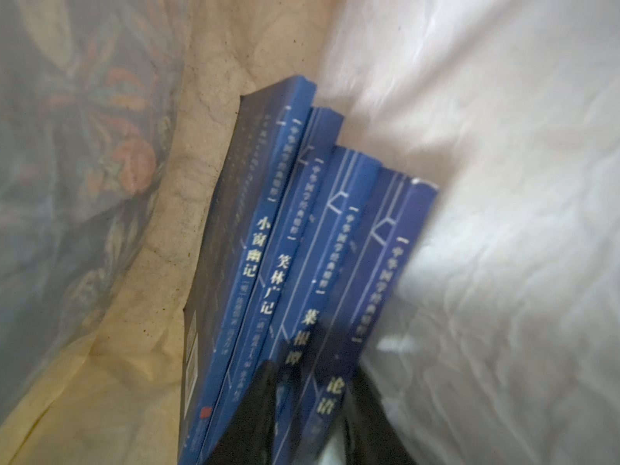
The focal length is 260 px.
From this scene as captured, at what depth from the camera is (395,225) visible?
6.6 centimetres

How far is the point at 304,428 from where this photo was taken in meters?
0.082

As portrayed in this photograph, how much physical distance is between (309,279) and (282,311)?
0.71 inches

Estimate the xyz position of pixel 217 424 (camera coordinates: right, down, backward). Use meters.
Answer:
(-0.038, 0.075, -0.109)

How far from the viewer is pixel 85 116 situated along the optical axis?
9.7cm

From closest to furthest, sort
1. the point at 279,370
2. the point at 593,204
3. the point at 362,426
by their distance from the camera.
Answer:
the point at 593,204
the point at 362,426
the point at 279,370

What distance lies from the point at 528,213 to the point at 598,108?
0.019m

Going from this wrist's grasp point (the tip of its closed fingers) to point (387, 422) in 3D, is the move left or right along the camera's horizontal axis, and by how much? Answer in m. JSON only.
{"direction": "right", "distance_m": 0.020}

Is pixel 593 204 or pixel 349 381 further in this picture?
pixel 349 381

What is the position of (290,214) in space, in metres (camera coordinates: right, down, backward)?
(-0.007, -0.006, -0.089)

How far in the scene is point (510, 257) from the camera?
0.055 meters

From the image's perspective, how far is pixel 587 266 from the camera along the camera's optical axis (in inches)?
1.81

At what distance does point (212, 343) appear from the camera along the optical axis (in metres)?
0.110

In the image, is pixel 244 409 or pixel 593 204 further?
pixel 244 409

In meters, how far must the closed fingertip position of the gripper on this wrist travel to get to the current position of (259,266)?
0.042

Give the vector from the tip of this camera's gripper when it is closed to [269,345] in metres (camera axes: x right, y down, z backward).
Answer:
(-0.015, -0.010, -0.002)

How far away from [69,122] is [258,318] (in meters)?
0.095

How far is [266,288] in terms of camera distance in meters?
0.095

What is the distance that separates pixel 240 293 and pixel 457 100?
92 mm

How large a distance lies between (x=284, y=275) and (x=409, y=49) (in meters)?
0.083

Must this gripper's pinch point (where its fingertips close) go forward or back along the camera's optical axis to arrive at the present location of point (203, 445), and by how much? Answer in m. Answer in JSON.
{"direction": "forward", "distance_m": 0.020}

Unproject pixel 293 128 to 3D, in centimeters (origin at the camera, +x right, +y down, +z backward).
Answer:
(-0.6, -3.3, -8.7)

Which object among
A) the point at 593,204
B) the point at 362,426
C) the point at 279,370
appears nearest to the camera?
the point at 593,204

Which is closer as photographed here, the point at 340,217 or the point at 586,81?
the point at 586,81

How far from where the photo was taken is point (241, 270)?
9.9 cm

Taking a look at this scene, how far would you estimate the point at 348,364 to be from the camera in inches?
3.11

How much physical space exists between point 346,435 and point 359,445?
1.4 cm
